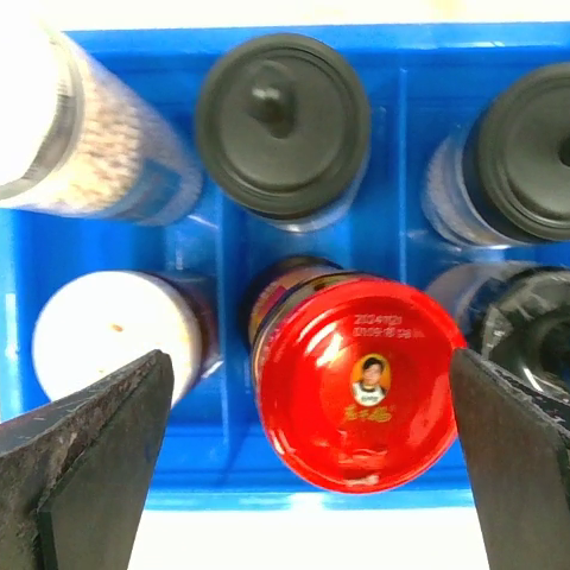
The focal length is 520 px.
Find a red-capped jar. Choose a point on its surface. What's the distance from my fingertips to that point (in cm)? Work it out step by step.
Where the fingertips would meet: pixel (310, 359), depth ≈ 14.9 cm
Red-capped jar: pixel (354, 339), depth ≈ 15.2 cm
Ahead = object depth - fingertip depth = 15.2 - 14.9 = 0.3 cm
Right of the fingertips ≈ 1.3 cm
Down from the fingertips ≈ -0.6 cm
Total distance = √(ahead² + right² + down²) = √(0.3² + 1.3² + (-0.6)²) = 1.5 cm
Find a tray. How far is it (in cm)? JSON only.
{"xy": [434, 68], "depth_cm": 22.2}
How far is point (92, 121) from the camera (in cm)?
15.5
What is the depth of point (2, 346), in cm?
21.3
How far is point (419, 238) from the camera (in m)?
0.289
